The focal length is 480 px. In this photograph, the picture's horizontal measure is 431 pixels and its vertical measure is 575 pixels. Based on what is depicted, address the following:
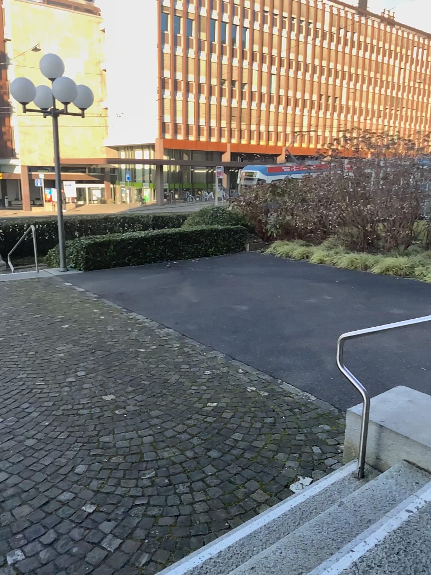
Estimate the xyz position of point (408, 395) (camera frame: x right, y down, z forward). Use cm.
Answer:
(136, 80, 336)

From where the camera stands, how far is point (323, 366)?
4.95 meters

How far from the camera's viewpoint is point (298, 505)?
273 centimetres

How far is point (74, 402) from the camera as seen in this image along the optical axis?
4164 millimetres

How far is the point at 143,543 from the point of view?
2.60 meters

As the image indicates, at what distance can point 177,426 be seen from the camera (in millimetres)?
3820

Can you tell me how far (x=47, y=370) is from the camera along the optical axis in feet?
15.6

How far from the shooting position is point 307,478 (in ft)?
10.2

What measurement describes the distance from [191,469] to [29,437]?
4.19ft

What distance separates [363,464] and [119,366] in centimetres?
271

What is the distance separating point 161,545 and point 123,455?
0.92 meters

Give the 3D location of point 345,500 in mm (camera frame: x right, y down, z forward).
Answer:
(718, 1203, 2617)

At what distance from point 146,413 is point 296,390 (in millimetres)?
1416

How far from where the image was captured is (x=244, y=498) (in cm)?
297

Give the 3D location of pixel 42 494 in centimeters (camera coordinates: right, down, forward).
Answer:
(-108, 133, 299)

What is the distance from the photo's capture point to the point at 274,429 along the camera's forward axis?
379 centimetres
